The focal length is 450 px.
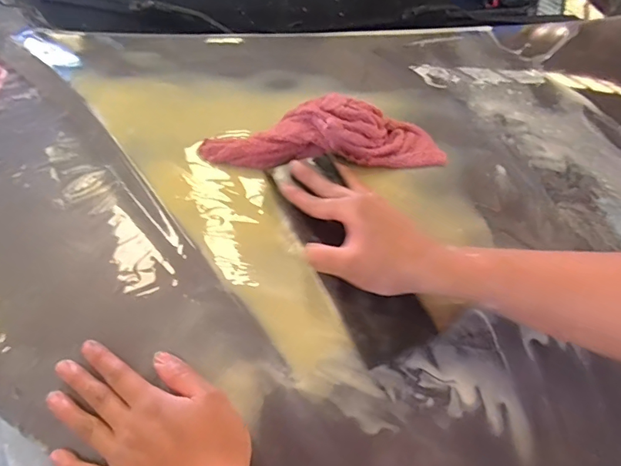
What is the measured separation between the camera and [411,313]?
1.342ft

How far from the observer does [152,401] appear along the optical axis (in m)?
0.362

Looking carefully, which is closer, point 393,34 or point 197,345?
point 197,345

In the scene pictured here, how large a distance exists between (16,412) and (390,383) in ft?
1.076

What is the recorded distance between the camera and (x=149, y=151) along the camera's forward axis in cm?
53.6

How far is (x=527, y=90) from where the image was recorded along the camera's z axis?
0.685 m

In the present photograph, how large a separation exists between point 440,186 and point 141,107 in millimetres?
385

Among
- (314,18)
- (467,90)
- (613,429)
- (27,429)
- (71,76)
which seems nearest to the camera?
(27,429)

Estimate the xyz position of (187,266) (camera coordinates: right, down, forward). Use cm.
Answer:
(-11.9, 3.3, 43.8)

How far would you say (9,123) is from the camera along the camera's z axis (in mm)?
580

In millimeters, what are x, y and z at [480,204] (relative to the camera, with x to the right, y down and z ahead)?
(198, -32, 534)

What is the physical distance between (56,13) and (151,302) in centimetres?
62.6

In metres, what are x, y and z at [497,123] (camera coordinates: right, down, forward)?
(0.255, -0.148, 0.628)

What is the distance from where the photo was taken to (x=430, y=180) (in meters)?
0.541

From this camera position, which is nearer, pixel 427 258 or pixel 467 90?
pixel 427 258

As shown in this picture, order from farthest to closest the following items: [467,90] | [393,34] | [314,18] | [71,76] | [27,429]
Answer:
[314,18]
[393,34]
[467,90]
[71,76]
[27,429]

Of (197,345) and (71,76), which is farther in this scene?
(71,76)

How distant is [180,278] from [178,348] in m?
0.067

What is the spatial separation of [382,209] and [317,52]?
1.274 ft

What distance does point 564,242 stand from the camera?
0.511 m

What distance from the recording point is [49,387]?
1.281ft

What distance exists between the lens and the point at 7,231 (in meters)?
0.474

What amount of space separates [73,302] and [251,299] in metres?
0.171
